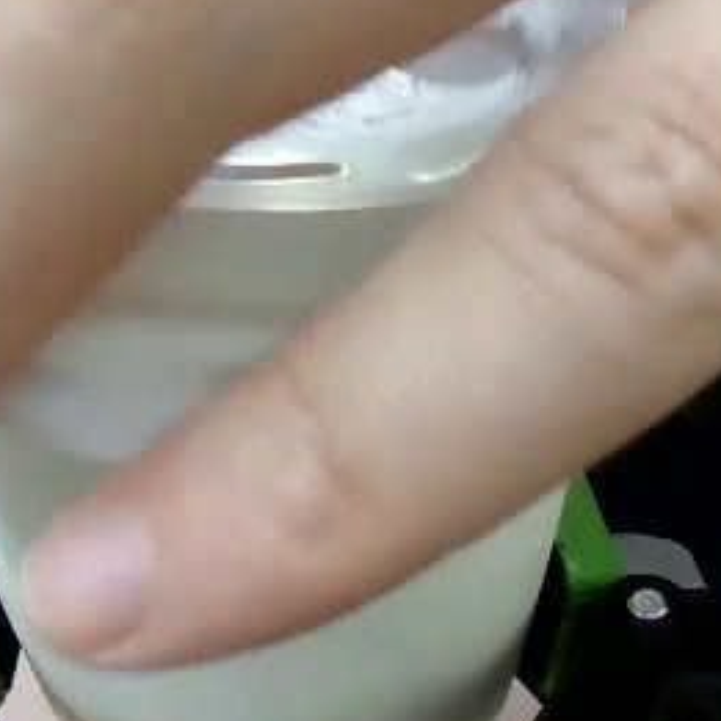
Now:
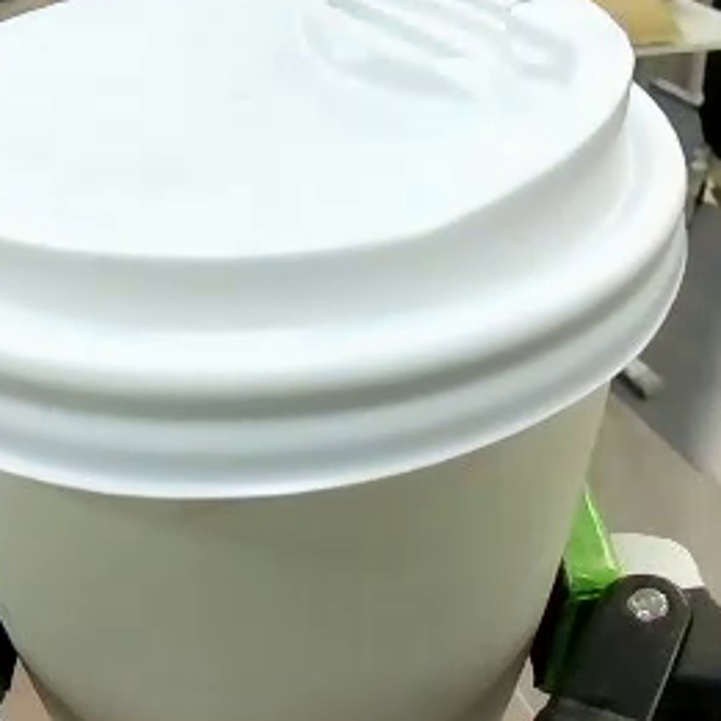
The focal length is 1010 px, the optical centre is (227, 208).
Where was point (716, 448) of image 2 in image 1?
hidden
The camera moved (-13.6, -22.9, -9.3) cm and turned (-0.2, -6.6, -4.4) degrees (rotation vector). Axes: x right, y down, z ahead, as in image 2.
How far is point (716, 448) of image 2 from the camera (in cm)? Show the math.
In image 1: hidden, so can't triangulate
Depth ≈ 203.4 cm
